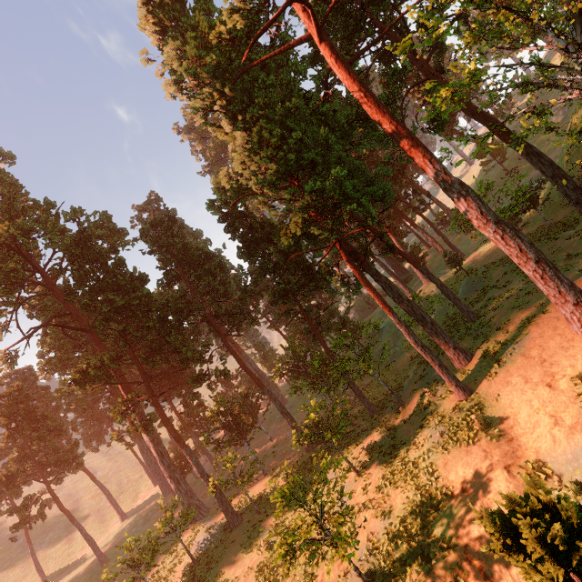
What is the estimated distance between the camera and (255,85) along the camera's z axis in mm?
17594

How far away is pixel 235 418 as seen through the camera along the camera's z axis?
29562 millimetres

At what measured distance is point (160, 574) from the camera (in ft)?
85.0

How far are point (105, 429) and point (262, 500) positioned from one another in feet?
138

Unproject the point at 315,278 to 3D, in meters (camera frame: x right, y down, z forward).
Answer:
(2.33, -1.19, 28.11)

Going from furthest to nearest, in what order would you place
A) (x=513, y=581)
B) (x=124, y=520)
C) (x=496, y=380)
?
(x=124, y=520)
(x=496, y=380)
(x=513, y=581)

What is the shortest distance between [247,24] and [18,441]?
61.4 m

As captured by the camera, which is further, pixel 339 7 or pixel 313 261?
pixel 313 261

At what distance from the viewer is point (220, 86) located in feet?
57.0

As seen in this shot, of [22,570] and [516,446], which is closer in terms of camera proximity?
[516,446]

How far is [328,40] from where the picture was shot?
1563cm

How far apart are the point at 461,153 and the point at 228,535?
313 feet

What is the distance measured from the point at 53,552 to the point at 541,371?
72700 mm

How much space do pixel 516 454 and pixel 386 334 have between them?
28419 millimetres

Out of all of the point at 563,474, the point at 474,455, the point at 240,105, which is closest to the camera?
the point at 563,474

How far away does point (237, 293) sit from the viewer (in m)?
49.8

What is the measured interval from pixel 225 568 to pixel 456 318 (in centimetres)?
2745

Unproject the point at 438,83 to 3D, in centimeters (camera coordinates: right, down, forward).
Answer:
(1012, -1423, 1992)

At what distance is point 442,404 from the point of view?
703 inches

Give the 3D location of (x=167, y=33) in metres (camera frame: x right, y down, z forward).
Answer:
(-9.23, -19.31, 21.80)

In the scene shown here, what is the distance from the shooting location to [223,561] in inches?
812

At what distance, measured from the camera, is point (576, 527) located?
3254mm

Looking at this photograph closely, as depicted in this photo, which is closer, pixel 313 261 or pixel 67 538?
pixel 313 261
